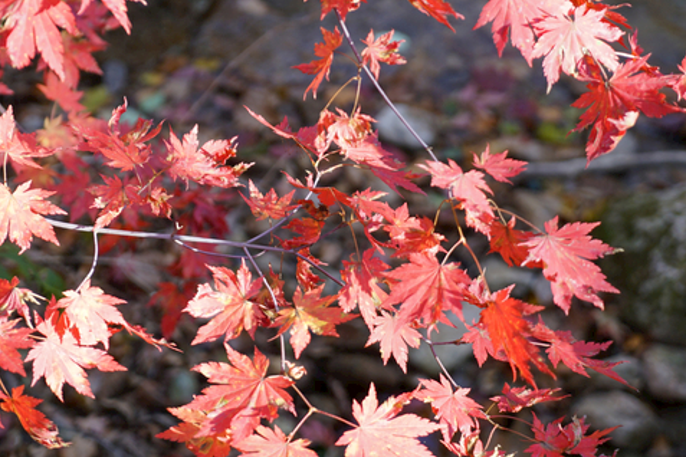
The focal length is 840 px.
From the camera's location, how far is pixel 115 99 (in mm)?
4106

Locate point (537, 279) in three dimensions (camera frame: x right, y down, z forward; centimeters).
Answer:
(87, 23, 389)

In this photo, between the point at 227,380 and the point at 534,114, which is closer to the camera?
the point at 227,380

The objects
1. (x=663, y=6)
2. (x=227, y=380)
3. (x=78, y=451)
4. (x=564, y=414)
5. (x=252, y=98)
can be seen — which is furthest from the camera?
(x=663, y=6)

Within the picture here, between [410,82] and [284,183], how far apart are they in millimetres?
1252

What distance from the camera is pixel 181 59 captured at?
441cm

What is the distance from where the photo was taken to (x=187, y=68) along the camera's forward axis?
4334 mm

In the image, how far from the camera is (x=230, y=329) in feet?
5.44

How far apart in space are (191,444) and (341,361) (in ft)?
6.08

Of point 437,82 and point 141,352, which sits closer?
point 141,352

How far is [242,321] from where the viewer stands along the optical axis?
5.46 feet

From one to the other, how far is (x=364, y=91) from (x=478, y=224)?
277 centimetres

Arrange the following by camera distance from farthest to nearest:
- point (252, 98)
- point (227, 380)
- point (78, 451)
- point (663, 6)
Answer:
1. point (663, 6)
2. point (252, 98)
3. point (78, 451)
4. point (227, 380)

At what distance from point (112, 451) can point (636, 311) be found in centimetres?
233

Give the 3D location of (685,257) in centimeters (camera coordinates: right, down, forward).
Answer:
(150, 12, 383)

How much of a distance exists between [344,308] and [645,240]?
2.65 meters

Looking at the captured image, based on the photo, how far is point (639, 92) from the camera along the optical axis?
1.63m

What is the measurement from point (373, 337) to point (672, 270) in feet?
8.53

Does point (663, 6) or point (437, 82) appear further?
point (663, 6)

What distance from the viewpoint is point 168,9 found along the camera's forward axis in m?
4.67

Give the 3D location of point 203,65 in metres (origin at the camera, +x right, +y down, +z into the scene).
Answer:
(-0.74, -0.87, 4.38)

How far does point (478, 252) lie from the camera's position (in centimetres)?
409

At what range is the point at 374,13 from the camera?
16.5 ft
